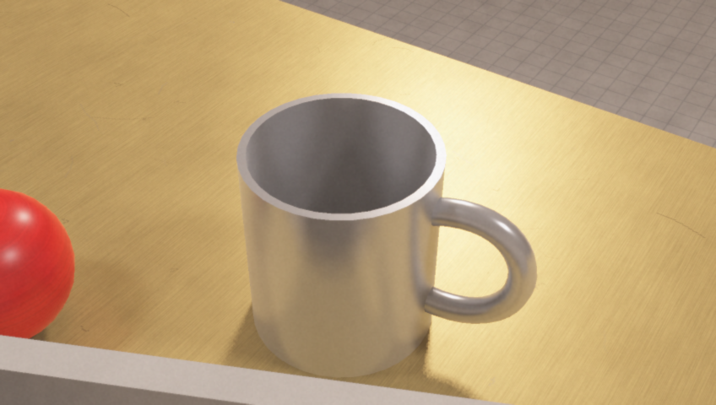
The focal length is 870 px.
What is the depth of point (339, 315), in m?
0.30
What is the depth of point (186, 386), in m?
0.22
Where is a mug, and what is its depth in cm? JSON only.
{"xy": [364, 261], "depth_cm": 28.1}
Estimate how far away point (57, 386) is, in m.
0.23
